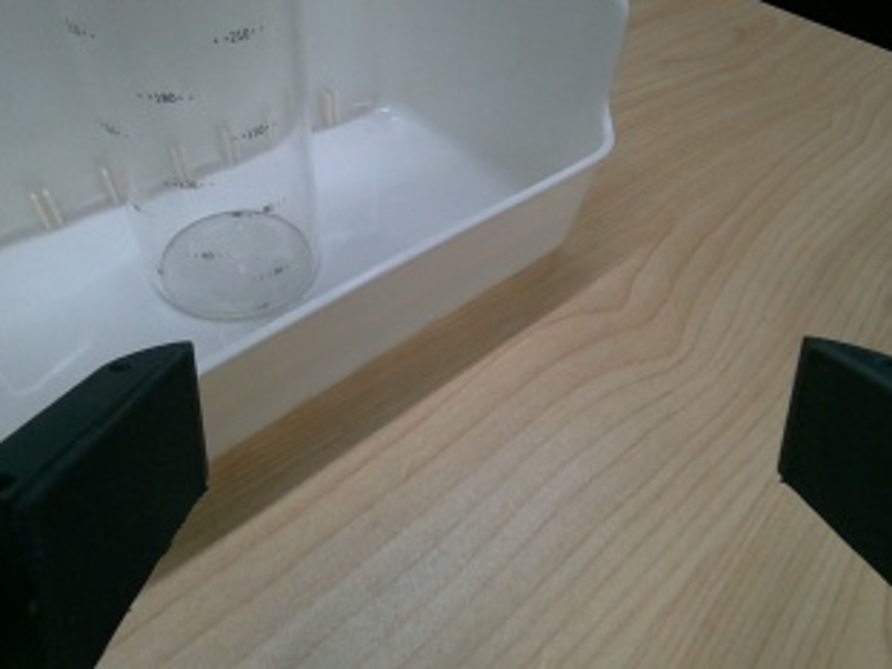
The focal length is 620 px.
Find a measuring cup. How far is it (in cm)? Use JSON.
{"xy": [187, 47], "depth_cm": 14.3}
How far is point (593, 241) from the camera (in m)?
0.254
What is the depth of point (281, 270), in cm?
20.1
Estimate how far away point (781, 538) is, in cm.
17.3
